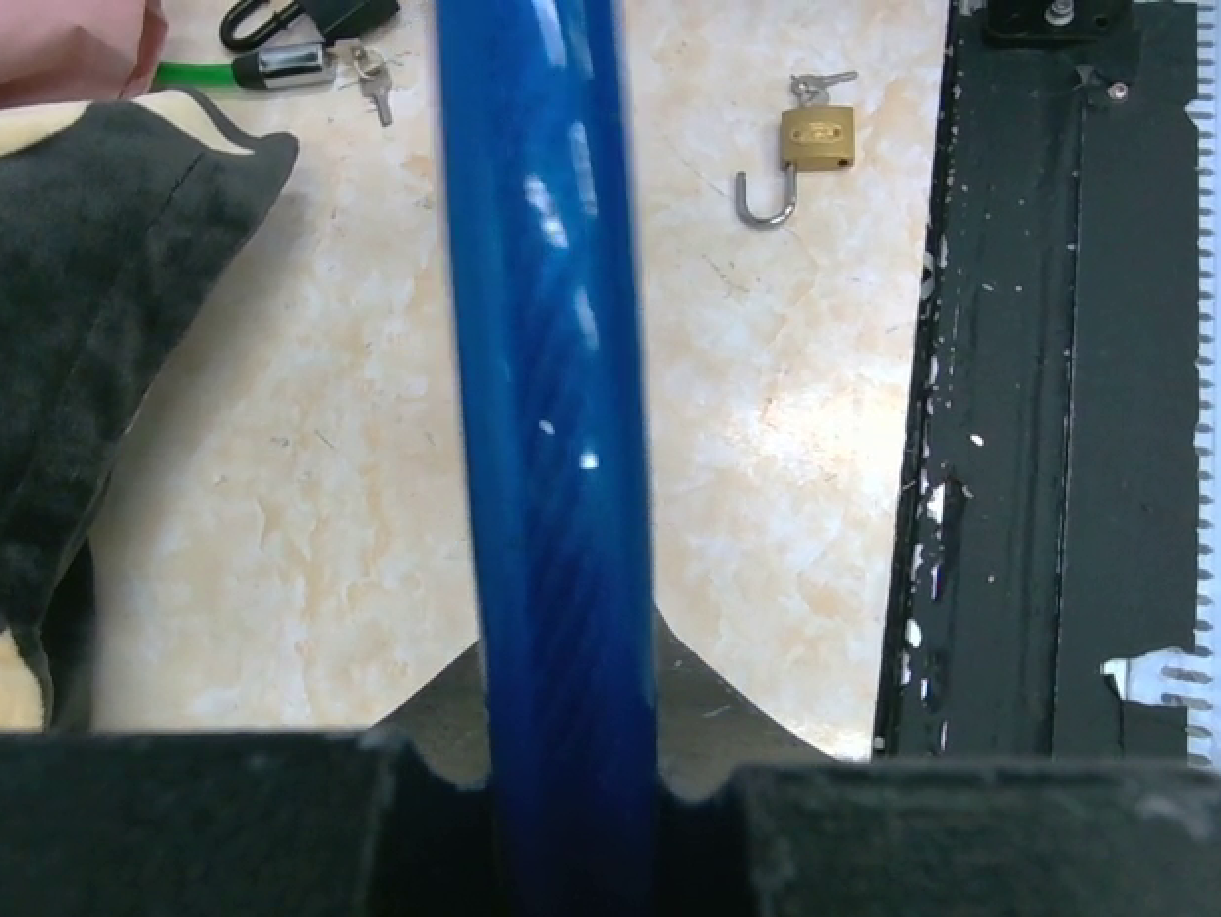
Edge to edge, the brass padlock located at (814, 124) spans 3.7 cm.
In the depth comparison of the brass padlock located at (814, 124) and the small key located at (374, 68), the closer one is the brass padlock.
